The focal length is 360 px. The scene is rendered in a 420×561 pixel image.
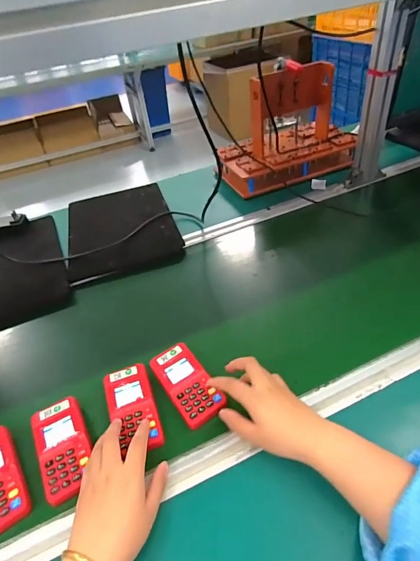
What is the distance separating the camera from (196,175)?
102.7 cm

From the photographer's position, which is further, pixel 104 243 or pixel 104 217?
pixel 104 217

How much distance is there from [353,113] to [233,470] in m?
0.963

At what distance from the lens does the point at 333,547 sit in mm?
385

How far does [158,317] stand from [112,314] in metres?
0.092

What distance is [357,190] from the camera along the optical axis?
0.917m

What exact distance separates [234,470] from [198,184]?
77.0 centimetres

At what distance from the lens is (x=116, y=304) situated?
2.408 ft

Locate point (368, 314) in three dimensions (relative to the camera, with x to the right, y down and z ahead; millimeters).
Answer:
(309, 66, 721)

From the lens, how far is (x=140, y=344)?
73.2 cm

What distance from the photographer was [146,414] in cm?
49.5

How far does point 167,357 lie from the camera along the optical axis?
553mm

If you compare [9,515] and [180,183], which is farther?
[180,183]

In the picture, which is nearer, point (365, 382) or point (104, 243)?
point (365, 382)

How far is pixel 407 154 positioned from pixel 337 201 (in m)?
0.281

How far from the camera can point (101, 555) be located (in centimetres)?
35.5

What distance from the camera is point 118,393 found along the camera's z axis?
1.705ft

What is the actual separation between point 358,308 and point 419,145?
0.610 metres

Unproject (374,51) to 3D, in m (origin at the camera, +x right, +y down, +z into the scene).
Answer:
(0.342, -0.474, 0.739)

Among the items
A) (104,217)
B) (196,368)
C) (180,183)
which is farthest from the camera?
(180,183)

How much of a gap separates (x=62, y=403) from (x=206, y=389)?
20.0 cm

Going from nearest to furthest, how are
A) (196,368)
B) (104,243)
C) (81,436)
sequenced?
(81,436) → (196,368) → (104,243)

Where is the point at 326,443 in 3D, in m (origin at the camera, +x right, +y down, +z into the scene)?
(0.129, 0.179, 0.413)
